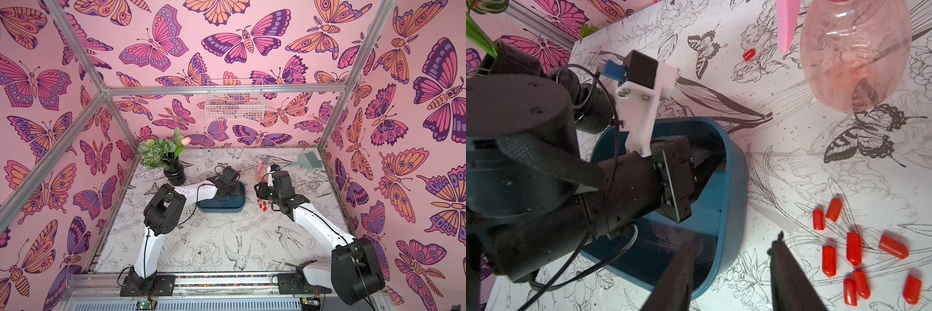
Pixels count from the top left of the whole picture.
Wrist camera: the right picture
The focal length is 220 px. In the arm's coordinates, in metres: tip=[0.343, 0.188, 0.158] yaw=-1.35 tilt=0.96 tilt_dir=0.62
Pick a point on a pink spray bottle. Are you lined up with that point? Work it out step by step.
Pink spray bottle: at (853, 51)
Spot straight below the gripper: (806, 239)
Error right in the picture ≈ 0.067 m
Error up in the picture ≈ 0.118 m
Picture right, in the arm's axes = (cos(yaw), sin(yaw)) = (cos(-1.35), sin(-1.35)) = (0.219, -0.976)
Picture up, in the arm's axes = (-sin(yaw), cos(yaw)) = (0.976, 0.219)
Move = error right × picture right + error up × picture up = 0.067 × (0.219, -0.976) + 0.118 × (0.976, 0.219) = (0.130, -0.040) m
New position = tip + move = (0.343, 0.188) + (0.130, -0.040) = (0.473, 0.148) m
Distance to move = √(0.130² + (-0.040)²) = 0.136 m
Lined up (within 0.02 m)? 0.136 ≥ 0.02, so no
